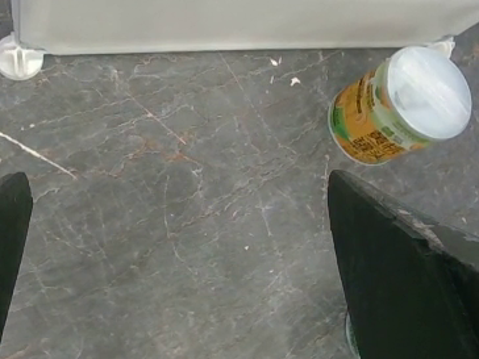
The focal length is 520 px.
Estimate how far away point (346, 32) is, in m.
0.443
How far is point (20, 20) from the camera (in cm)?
33.3
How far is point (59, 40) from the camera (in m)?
0.366
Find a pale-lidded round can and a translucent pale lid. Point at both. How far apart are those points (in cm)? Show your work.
Pale-lidded round can: pixel (408, 104), depth ≈ 37.7 cm
Translucent pale lid: pixel (427, 84), depth ≈ 38.4 cm
Offset across the image ≈ 2.3 cm
Depth offset = 38.4 - 37.7 = 0.7 cm
Straight-line distance = sqrt(offset across the image^2 + depth offset^2) = sqrt(2.3^2 + 0.7^2) = 2.4 cm
